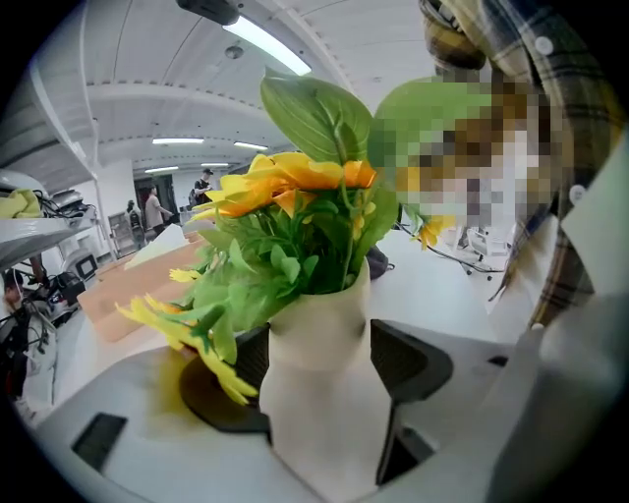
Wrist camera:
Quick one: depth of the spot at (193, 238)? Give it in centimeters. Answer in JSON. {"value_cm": 26.1}
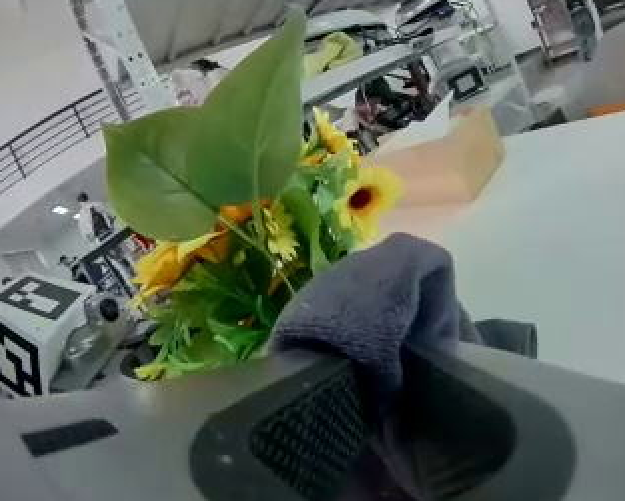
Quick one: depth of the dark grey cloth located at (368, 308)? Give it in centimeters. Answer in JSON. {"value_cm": 9.6}
